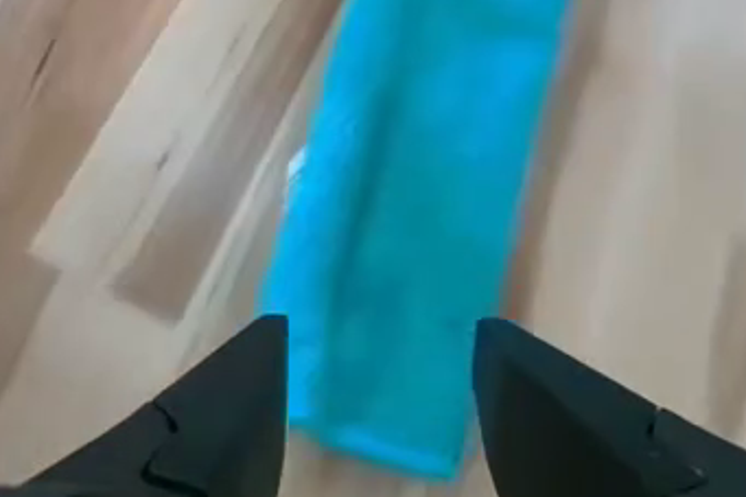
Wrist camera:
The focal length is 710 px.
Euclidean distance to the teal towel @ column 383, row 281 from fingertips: 10 centimetres.
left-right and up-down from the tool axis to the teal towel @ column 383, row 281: Right: 1 centimetre, then down: 3 centimetres.
